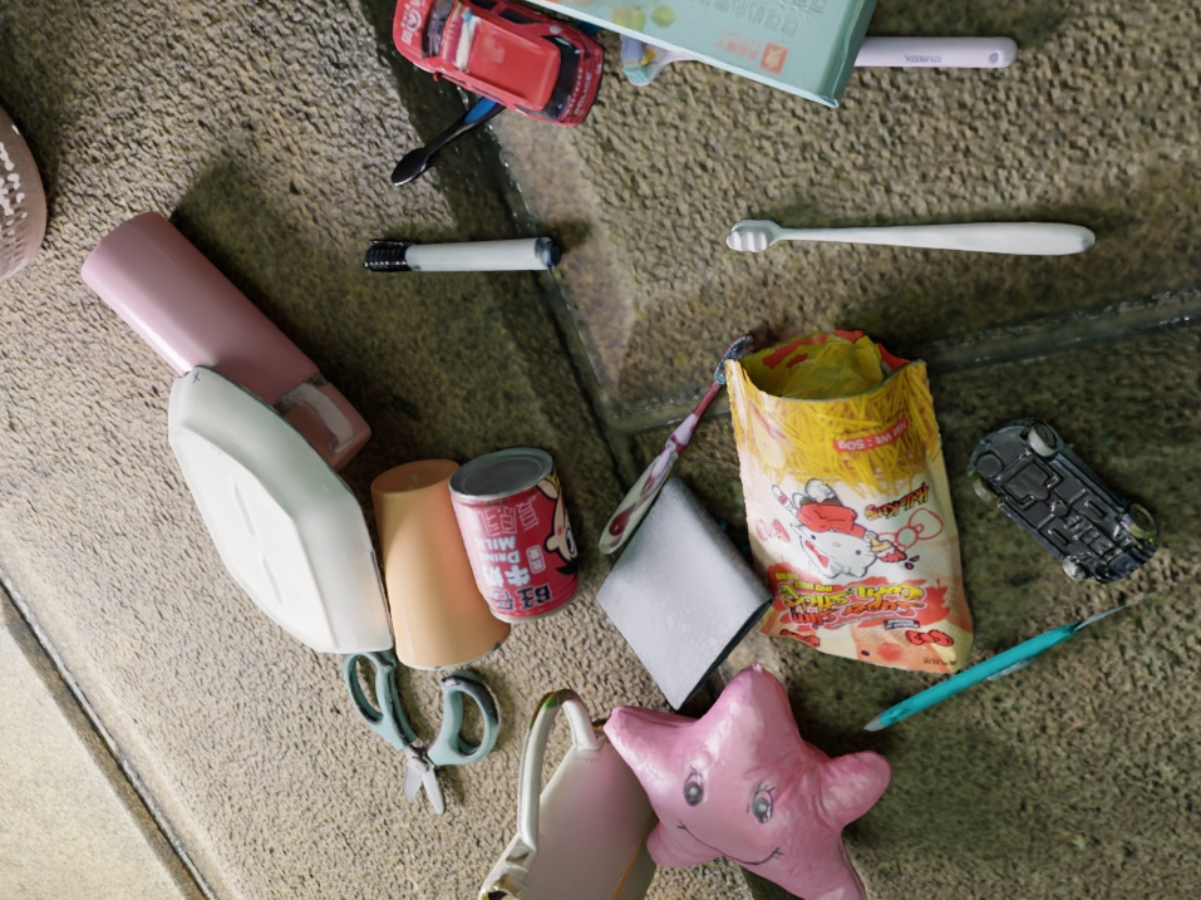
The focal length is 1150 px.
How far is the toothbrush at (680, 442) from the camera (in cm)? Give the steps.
Edges: (751, 335), (602, 554)
True span across the view ~ 15.7 cm
Span in the image = sqrt((751 - 602)**2 + (554 - 335)**2) = 265 px
Distance from the camera = focal length * true span / span in the image = 1150 * 15.7 / 265 = 68.1 cm
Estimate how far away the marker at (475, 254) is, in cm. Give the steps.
Edges: (364, 256), (561, 253)
True span across the view ~ 11.5 cm
Span in the image = sqrt((561 - 364)**2 + (256 - 253)**2) = 197 px
Distance from the camera = focal length * true span / span in the image = 1150 * 11.5 / 197 = 67.1 cm
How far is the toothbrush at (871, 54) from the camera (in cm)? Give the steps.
Edges: (620, 59), (1014, 59)
True span across the view ~ 18.5 cm
Span in the image = 1014 - 620 = 394 px
Distance from the camera = focal length * true span / span in the image = 1150 * 18.5 / 394 = 54.0 cm
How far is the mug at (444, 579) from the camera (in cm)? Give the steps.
Edges: (423, 460), (458, 667)
True span across the view ~ 13.8 cm
Span in the image = sqrt((458 - 423)**2 + (667 - 460)**2) = 210 px
Distance from the camera = focal length * true span / span in the image = 1150 * 13.8 / 210 = 75.6 cm
